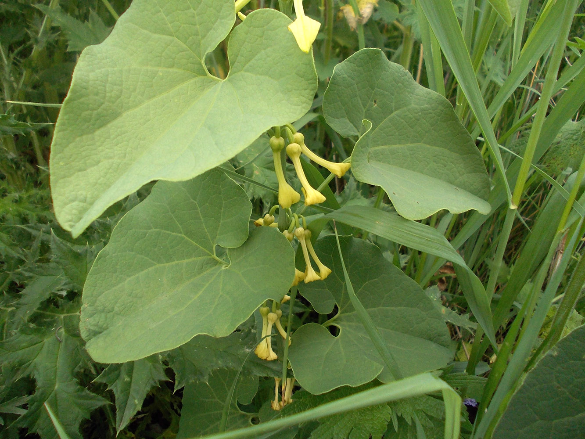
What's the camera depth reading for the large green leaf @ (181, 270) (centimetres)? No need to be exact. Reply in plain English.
The estimated depth of the large green leaf @ (181, 270) from the camera is 25 cm.
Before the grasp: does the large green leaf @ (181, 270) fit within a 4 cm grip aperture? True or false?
false
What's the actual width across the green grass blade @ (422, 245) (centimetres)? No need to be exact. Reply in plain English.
The width across the green grass blade @ (422, 245) works out to 1 cm.
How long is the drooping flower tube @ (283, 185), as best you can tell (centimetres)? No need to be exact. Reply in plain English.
The length of the drooping flower tube @ (283, 185) is about 3 cm.
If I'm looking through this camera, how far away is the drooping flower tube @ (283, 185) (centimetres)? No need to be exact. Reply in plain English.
In camera coordinates, the drooping flower tube @ (283, 185) has a depth of 24 cm.
